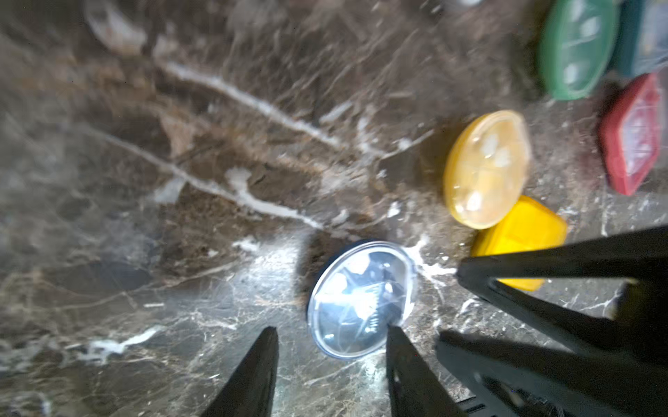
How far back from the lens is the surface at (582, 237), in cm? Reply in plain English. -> It's roughly 28.7 cm from the lens.
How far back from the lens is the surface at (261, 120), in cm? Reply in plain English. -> It's roughly 11.0 cm from the lens.
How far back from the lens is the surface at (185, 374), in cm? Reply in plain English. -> It's roughly 12.7 cm from the lens.
